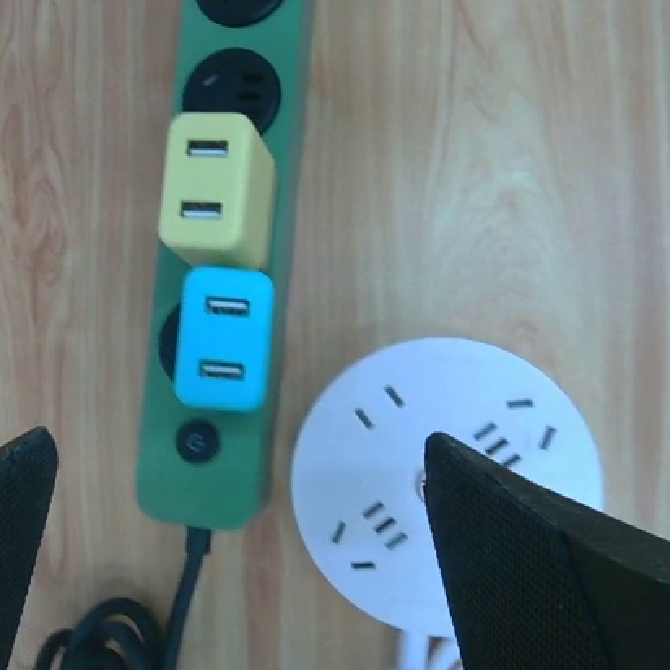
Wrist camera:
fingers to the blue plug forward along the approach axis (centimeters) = 4
